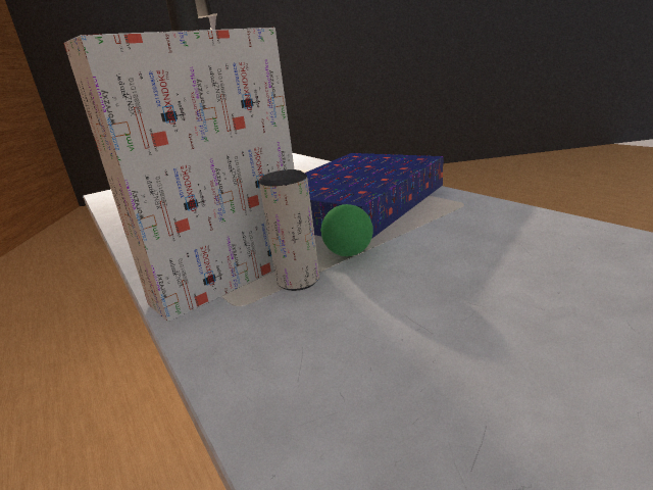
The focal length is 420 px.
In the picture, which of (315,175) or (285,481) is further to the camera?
(315,175)

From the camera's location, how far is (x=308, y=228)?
1.531 ft

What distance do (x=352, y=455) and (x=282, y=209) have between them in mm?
253

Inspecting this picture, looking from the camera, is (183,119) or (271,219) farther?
(271,219)

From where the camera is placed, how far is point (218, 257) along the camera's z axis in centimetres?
48.1

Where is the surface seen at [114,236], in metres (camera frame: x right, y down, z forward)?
(-0.376, -0.015, 0.738)

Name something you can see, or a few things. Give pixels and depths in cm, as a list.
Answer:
- can (290, 229): 45.4 cm
- ball (347, 230): 51.9 cm
- box (188, 152): 42.7 cm

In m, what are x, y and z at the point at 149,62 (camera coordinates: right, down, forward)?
(-0.163, -0.168, 0.383)

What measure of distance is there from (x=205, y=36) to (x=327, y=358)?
0.33 metres

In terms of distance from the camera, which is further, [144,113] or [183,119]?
[183,119]

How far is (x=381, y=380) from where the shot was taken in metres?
0.34

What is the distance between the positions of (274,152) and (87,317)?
6.868 feet

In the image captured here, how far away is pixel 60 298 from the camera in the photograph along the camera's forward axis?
2392mm

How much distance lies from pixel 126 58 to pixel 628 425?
0.48 metres

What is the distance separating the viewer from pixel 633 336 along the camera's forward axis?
0.36 m

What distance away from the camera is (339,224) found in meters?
0.52

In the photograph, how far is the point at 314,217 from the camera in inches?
24.71

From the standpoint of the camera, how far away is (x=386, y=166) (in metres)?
0.76
